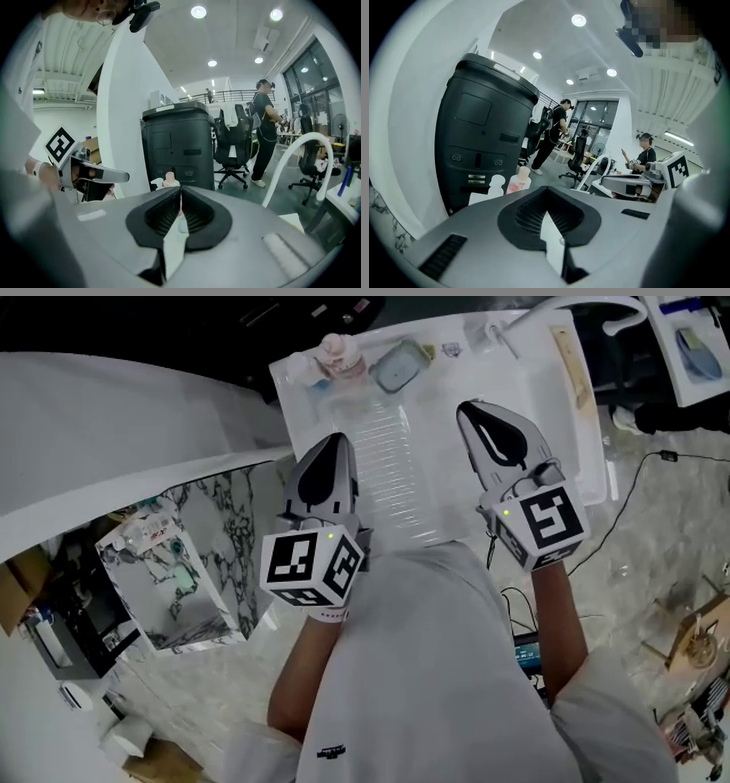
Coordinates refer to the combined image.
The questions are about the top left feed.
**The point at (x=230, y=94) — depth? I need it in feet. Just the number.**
14.5

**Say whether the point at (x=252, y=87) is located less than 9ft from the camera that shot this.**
No.

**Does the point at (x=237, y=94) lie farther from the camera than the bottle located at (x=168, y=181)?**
Yes.

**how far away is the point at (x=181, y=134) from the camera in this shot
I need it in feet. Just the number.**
1.8

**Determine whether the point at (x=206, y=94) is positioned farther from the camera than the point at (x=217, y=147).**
Yes.

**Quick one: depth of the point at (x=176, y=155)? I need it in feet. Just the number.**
1.9

